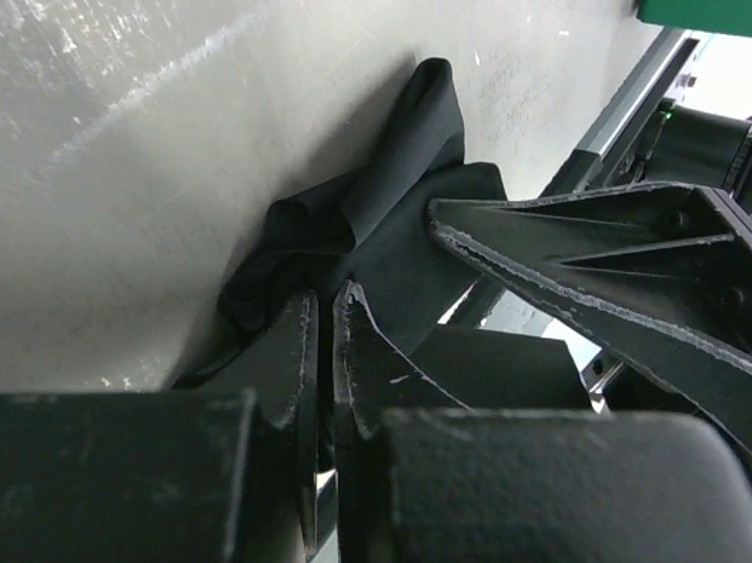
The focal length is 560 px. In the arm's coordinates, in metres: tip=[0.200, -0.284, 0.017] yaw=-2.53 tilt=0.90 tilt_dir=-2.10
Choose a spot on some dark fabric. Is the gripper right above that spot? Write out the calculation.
Dark fabric: at (354, 227)
Where the gripper would land: (297, 280)
Gap right in the picture ≈ 0.000 m
Gap up in the picture ≈ 0.026 m
Picture right, in the arm's axes = (cos(yaw), sin(yaw)) = (cos(-2.53), sin(-2.53)) = (-0.819, -0.574)
Picture up, in the arm's axes = (-sin(yaw), cos(yaw)) = (0.574, -0.819)
Move = gap right × picture right + gap up × picture up = 0.000 × (-0.819, -0.574) + 0.026 × (0.574, -0.819) = (0.015, -0.021) m
Goal = tip + move = (0.200, -0.284) + (0.015, -0.021) = (0.215, -0.305) m
Distance to move = √(0.015² + (-0.021)²) = 0.026 m
Lined up (within 0.02 m)? 0.026 ≥ 0.02, so no
